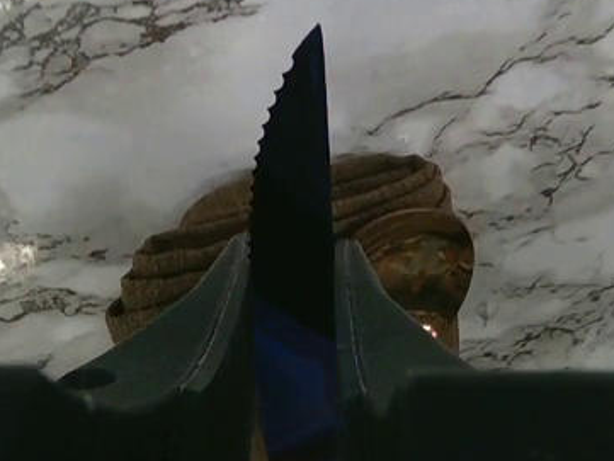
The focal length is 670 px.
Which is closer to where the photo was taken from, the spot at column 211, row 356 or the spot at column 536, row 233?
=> spot at column 211, row 356
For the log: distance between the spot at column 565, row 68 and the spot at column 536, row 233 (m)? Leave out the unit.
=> 0.052
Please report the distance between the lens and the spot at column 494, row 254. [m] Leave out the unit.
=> 0.208
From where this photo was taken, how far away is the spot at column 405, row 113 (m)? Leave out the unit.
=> 0.186
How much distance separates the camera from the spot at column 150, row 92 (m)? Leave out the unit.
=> 0.170
